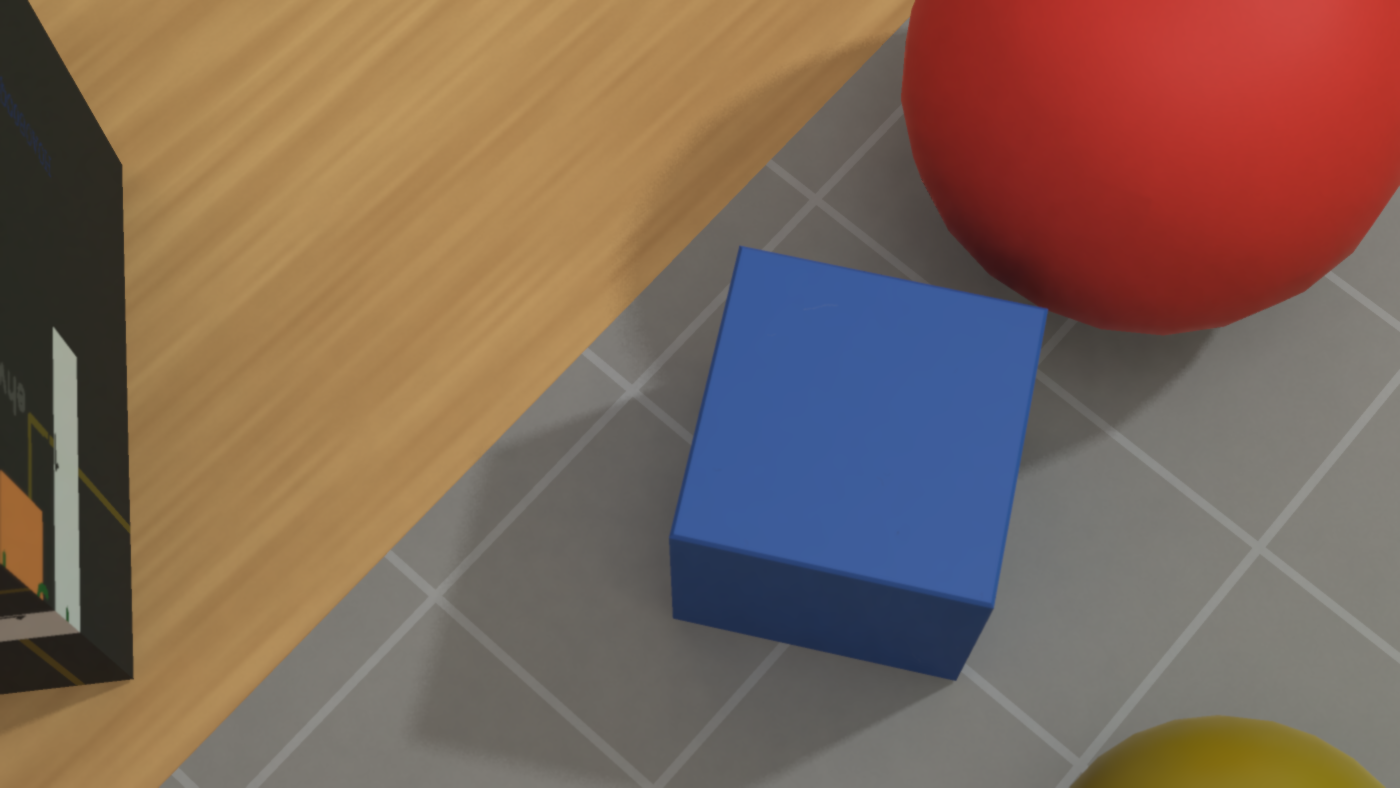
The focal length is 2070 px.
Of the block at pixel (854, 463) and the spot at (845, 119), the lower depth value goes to the block at pixel (854, 463).
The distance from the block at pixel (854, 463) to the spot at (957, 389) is 19 mm.
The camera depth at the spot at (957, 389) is 299 mm.
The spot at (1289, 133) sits 291 mm from the camera.
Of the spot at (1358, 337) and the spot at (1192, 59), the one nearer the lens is the spot at (1192, 59).
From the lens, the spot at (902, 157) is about 364 mm away.
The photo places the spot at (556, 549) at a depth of 339 mm.
